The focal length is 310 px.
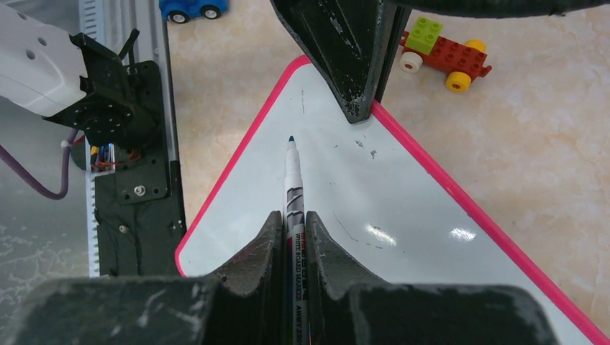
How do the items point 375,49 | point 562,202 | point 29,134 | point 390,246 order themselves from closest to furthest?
point 375,49
point 390,246
point 562,202
point 29,134

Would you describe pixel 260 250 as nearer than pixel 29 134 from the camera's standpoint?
Yes

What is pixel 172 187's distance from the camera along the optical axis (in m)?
0.408

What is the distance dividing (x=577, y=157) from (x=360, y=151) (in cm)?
35.0

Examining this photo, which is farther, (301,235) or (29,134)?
(29,134)

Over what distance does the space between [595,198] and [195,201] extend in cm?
48.8

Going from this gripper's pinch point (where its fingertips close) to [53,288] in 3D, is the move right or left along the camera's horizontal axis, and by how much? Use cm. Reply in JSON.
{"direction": "left", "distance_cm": 2.4}

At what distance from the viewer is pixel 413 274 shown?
0.614 ft

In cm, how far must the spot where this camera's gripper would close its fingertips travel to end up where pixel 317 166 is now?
6.0

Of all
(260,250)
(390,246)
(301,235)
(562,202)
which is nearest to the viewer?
(260,250)

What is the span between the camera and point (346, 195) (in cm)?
19.6

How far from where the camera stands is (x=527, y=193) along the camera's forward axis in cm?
36.8

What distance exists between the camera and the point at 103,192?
41.3 centimetres

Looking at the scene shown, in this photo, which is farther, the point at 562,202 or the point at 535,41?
the point at 535,41

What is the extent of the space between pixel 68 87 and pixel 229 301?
312mm

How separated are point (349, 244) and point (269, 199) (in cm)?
7.1

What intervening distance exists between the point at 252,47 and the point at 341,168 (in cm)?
31.7

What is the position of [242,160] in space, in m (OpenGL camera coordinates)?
(-0.048, 0.011, -0.239)

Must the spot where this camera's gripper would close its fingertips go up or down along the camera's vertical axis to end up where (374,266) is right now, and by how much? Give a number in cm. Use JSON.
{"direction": "down", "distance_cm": 3.8}

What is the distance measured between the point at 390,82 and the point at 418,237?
0.282 meters

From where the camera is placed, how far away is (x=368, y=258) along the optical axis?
0.647ft

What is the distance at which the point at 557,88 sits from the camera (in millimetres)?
387

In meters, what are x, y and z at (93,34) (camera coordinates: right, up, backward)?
(-0.321, 0.212, -0.465)

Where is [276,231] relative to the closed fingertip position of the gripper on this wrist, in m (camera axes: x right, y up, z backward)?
(-0.006, 0.001, 0.039)

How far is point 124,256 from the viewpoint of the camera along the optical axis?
15.49 inches

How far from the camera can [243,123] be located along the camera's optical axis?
1.375 ft

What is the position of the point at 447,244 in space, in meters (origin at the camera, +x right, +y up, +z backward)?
(0.079, -0.039, -0.173)
